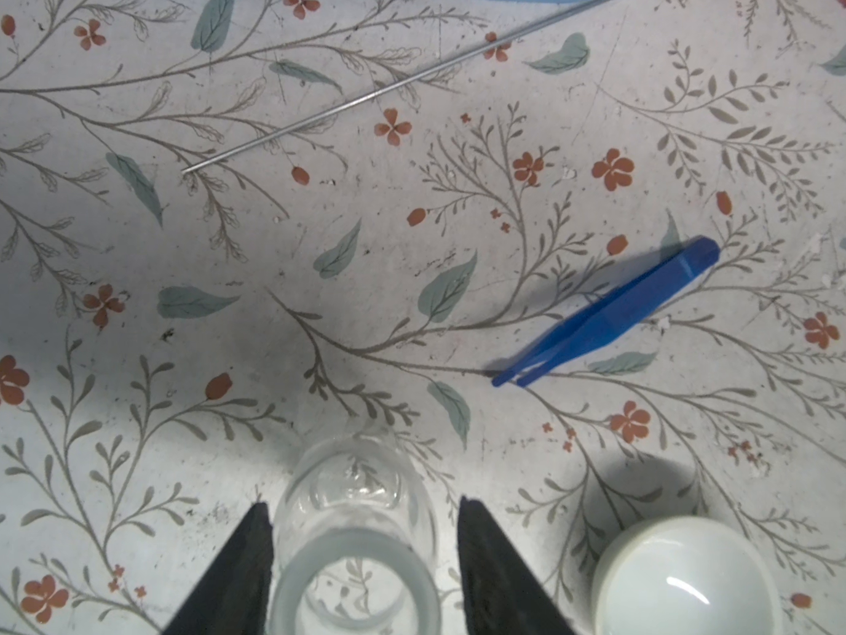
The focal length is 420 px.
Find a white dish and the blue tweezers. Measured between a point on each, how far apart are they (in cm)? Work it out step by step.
White dish: at (685, 595), depth ≈ 14.7 cm
Blue tweezers: at (628, 306), depth ≈ 15.1 cm
Gap across the image ≈ 9.8 cm
Depth gap = 15.1 − 14.7 = 0.4 cm
Distance = √(gap across the image² + depth gap²) = √(9.8² + 0.4²) = 9.8 cm
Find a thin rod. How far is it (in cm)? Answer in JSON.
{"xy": [566, 13], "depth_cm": 17.2}
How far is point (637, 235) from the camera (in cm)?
17.0
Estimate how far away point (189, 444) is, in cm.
16.0
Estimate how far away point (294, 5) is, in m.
0.172
